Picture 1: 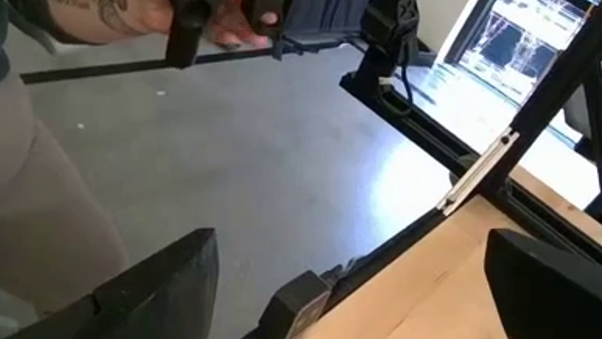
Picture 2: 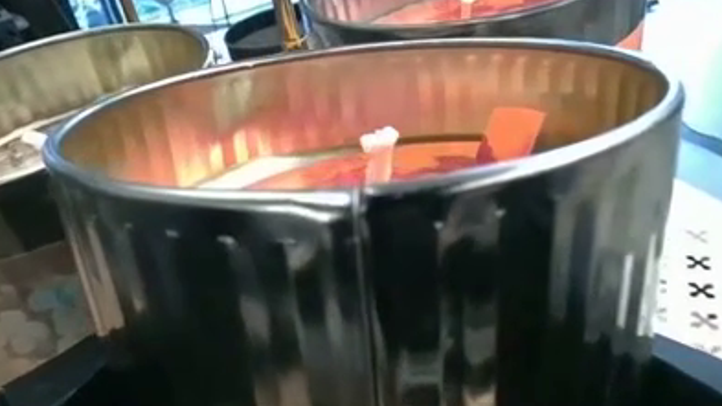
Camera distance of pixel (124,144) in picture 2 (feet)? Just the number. 0.3
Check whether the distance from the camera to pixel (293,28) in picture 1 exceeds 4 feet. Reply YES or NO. YES
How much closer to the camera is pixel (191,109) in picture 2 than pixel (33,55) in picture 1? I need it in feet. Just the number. 6.1
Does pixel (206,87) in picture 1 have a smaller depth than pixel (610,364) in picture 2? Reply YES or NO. NO
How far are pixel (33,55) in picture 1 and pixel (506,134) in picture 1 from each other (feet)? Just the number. 6.2
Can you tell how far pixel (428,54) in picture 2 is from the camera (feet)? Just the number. 0.4
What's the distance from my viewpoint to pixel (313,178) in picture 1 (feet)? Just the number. 6.9
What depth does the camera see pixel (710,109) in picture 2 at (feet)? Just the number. 6.7
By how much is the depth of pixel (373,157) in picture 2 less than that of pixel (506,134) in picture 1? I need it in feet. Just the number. 1.8
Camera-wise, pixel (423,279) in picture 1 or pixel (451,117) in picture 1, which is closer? pixel (423,279) in picture 1
